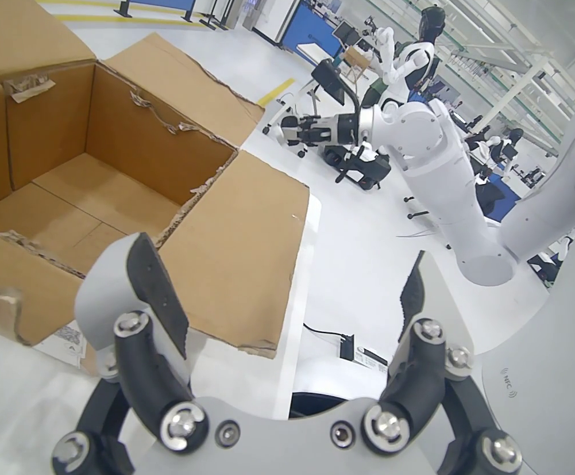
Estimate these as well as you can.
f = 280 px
Estimate how far the spot at 68,35 lies from the spot at 199,38 in the physical scene. (Unit: mm) No need to be exact.
=> 4129 mm
which is nearer, the spot at 477,324 or the spot at 54,81
=> the spot at 54,81
At what distance from the camera does the spot at 199,38 appear, in mm? No need to be exact.
=> 3590 mm
Can you measure the spot at 54,81 to the spot at 14,445, in mm? No need to be exact.
=> 392 mm
Say the depth of the spot at 14,445. (Unit: mm) No need to be exact.
=> 210 mm
The spot at 68,35 — depth, in mm? No need to be exact.
=> 348 mm
Can you tell me whether the spot at 18,375 or the spot at 527,177 is closer to the camera?
=> the spot at 18,375
